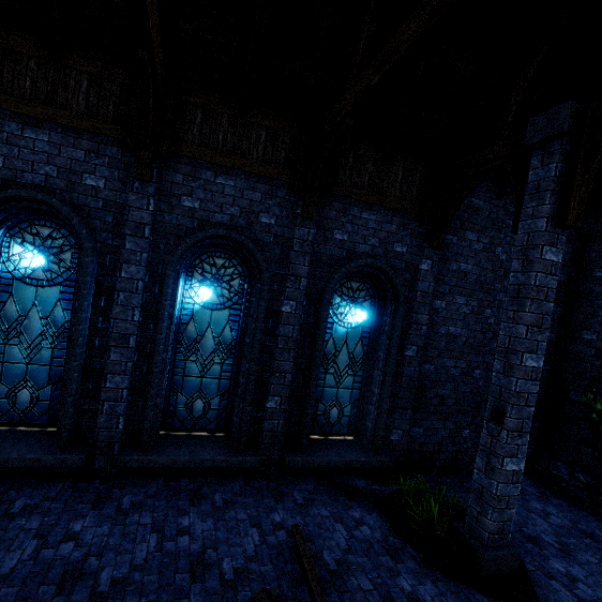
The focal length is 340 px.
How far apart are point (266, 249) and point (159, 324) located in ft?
7.88

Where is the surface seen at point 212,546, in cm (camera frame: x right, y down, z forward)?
(-128, 356, 487)

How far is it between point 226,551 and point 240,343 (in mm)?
3480

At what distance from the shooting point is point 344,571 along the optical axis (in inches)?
191

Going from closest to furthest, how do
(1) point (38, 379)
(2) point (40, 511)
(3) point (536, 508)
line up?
1. (2) point (40, 511)
2. (1) point (38, 379)
3. (3) point (536, 508)

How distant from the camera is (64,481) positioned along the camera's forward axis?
18.7ft

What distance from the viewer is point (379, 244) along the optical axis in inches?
291

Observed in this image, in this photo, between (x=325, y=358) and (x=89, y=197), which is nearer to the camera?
(x=89, y=197)

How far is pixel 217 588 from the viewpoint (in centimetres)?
421

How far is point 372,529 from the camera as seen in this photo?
589cm

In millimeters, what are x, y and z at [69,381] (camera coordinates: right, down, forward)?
(-3806, 1326, 5470)

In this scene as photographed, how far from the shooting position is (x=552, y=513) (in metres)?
7.49

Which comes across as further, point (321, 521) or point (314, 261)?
point (314, 261)

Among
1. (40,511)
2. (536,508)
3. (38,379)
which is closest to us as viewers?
(40,511)

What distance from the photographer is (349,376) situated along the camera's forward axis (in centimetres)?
784

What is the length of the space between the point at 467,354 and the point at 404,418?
222cm

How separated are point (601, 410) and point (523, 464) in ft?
15.3

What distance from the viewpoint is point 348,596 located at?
4.46 meters

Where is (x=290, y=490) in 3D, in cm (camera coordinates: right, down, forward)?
(-20, 370, 664)

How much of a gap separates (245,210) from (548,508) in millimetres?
9133

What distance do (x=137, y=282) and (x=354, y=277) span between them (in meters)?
4.42

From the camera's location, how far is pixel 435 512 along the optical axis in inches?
225

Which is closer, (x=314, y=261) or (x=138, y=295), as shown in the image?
(x=138, y=295)
